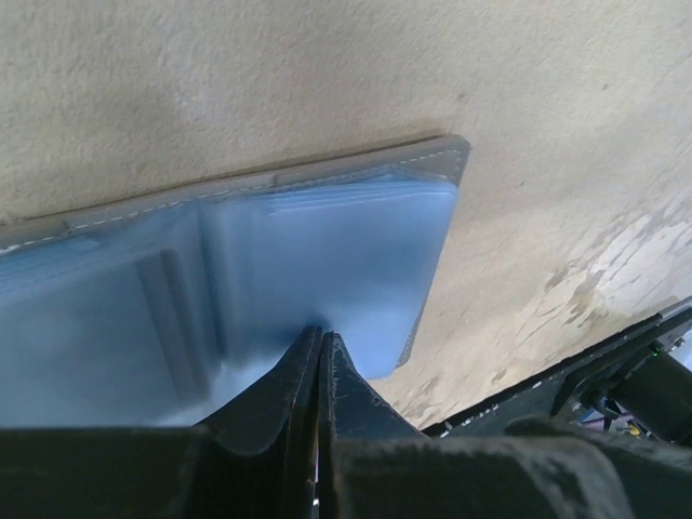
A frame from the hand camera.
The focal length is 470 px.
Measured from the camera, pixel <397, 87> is 114 millimeters away.
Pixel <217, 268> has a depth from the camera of 112 millimeters.
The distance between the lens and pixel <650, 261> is 311 millimeters.
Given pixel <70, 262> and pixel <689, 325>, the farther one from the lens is pixel <689, 325>.
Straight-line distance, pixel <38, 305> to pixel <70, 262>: 11 millimeters.
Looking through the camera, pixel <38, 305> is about 93 millimeters away.
